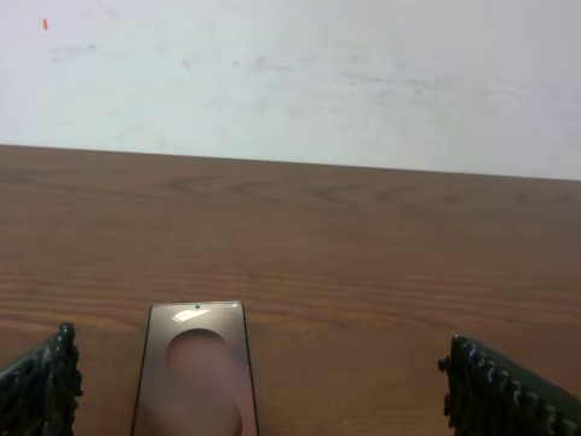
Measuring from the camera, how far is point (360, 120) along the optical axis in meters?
0.61

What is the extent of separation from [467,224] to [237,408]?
40.4 centimetres

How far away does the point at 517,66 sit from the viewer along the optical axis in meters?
0.61

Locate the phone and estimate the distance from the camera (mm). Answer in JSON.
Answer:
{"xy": [195, 378], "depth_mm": 270}

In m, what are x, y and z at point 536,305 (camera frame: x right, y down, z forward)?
(0.247, 0.088, 0.404)

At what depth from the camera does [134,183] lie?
50.2cm

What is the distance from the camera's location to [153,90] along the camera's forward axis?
53.9 cm

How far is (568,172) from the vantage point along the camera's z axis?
2.415ft

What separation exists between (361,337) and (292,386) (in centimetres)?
8.0

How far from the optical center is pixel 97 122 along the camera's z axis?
1.799 feet

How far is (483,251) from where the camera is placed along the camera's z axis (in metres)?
0.48

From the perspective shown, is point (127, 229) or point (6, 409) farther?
point (127, 229)

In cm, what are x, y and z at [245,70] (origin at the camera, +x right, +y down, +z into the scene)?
(-6.4, -20.5, 54.6)

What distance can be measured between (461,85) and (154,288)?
53.9cm

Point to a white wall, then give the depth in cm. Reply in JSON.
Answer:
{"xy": [270, 73], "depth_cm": 55.3}

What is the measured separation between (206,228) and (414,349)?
0.803 ft

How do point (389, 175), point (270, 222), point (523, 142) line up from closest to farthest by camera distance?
point (270, 222), point (389, 175), point (523, 142)

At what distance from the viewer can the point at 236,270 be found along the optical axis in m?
0.38
